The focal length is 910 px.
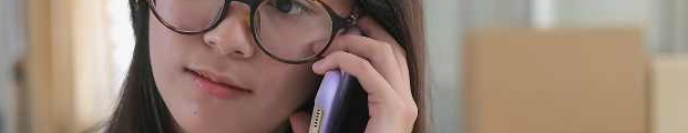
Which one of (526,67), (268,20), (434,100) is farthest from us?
(526,67)

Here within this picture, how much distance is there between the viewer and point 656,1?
293 cm

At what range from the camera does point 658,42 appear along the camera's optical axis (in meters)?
2.96

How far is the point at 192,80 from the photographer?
75 centimetres

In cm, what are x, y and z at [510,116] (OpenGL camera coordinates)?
(39, -12, -209)

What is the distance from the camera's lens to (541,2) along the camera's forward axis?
9.24 feet

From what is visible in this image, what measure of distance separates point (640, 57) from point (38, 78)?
4.51 ft

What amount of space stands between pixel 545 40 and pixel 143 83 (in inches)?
54.1

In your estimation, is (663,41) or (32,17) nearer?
(32,17)

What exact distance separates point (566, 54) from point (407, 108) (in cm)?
138

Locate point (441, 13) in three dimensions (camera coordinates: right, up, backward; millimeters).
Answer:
(312, 168, -2902)

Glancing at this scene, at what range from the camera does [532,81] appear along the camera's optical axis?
2.07m

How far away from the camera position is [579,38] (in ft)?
6.75

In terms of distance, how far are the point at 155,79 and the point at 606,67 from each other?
1.47m

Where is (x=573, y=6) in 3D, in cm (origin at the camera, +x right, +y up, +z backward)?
(75, 20, -295)

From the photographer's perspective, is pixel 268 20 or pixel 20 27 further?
pixel 20 27

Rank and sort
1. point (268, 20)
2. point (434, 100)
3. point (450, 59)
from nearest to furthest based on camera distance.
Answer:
point (268, 20), point (434, 100), point (450, 59)

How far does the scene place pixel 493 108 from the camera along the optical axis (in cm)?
210

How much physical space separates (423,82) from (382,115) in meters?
0.12

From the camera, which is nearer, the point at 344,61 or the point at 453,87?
the point at 344,61

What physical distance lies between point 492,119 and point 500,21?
2.74ft

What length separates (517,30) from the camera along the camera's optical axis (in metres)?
2.09

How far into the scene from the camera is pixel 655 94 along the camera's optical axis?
2.06m
